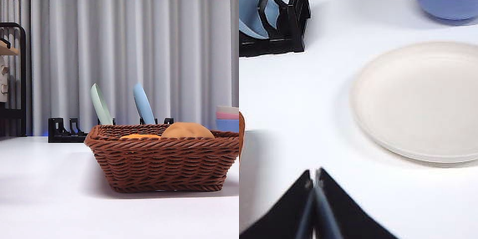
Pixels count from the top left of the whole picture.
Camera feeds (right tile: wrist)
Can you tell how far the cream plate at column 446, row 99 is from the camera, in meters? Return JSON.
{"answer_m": 0.451}
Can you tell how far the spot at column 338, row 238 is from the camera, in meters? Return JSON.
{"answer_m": 0.086}
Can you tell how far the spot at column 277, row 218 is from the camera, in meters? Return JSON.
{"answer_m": 0.092}
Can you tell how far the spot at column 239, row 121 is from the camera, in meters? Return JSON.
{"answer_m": 0.367}
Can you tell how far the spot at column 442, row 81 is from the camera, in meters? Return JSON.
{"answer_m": 0.474}
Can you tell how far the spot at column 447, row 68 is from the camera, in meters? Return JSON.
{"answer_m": 0.490}
